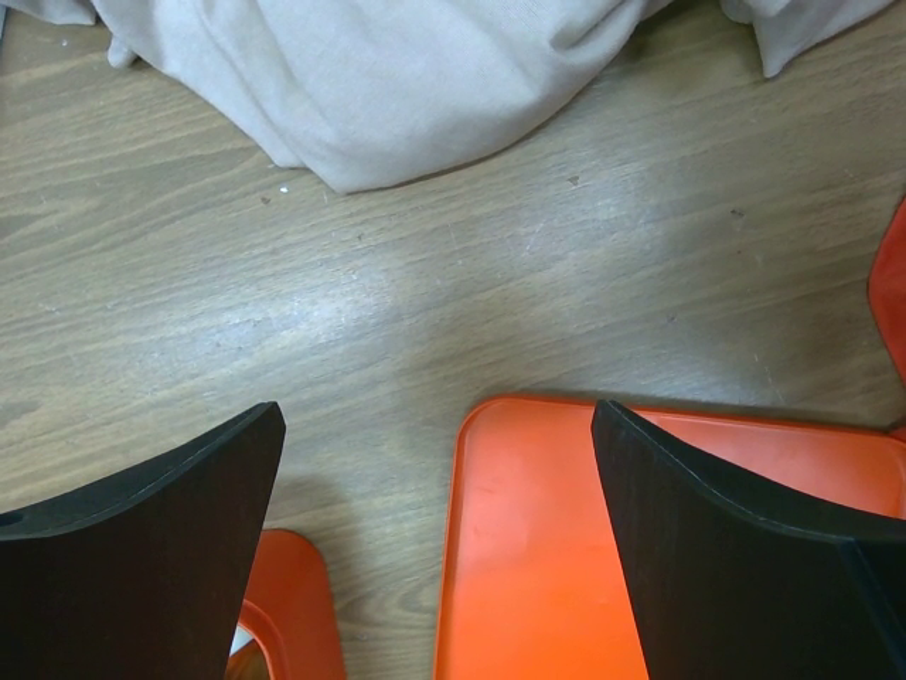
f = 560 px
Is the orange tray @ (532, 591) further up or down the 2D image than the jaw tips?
down
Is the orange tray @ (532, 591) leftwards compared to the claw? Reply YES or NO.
NO
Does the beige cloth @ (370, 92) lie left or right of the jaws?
left
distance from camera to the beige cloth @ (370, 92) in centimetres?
19.4 cm
